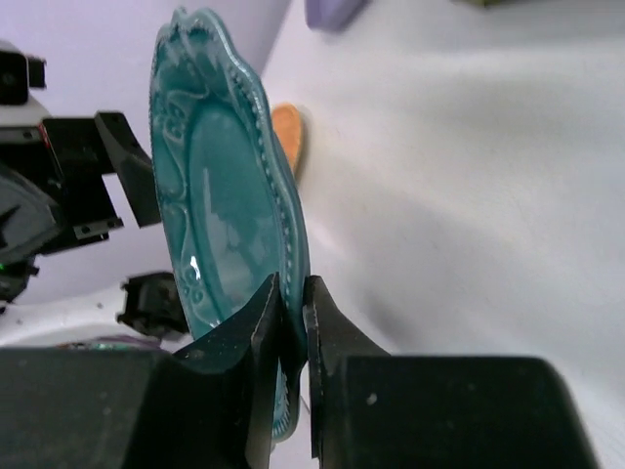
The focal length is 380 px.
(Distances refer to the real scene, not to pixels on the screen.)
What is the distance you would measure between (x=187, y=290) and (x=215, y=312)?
3.3 cm

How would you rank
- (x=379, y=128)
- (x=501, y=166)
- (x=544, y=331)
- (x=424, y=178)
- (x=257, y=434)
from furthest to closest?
(x=379, y=128) → (x=424, y=178) → (x=501, y=166) → (x=544, y=331) → (x=257, y=434)

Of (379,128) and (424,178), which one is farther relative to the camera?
(379,128)

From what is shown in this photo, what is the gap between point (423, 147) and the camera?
33.5 centimetres

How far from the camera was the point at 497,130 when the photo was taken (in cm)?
27.8

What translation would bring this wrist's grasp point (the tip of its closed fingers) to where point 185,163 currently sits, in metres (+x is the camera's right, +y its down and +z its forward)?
(-0.072, -0.064, 0.086)

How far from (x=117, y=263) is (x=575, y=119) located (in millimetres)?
834

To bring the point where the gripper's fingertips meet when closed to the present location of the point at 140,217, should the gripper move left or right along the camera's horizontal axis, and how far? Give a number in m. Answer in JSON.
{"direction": "left", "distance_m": 0.126}

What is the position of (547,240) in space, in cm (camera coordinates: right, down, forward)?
(14.4, 0.0, 23.2)

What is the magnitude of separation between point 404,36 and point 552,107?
19.7 cm

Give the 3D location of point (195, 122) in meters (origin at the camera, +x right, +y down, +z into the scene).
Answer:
(-0.066, -0.066, 0.213)

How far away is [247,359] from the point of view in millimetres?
71

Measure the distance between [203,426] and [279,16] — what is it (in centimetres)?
83.3

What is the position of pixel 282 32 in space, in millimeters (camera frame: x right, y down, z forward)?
(-54, -369, 676)

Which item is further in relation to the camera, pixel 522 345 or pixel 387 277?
pixel 387 277

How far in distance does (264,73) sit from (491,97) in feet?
1.703

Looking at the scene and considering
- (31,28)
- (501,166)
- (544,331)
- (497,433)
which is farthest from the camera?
(31,28)

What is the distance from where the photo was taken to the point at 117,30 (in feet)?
2.120

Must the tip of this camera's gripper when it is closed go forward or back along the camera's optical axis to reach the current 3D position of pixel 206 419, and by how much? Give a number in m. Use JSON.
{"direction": "back", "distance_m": 0.097}

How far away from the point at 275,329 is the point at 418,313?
21.3 cm

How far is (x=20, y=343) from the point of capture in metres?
0.504

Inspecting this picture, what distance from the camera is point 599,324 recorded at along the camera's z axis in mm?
201

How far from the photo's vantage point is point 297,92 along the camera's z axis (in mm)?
570

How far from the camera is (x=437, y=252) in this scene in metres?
0.298

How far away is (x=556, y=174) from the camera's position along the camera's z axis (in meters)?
0.237

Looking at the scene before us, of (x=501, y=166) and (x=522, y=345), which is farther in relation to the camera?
(x=501, y=166)

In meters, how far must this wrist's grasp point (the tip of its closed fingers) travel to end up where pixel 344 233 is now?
0.256
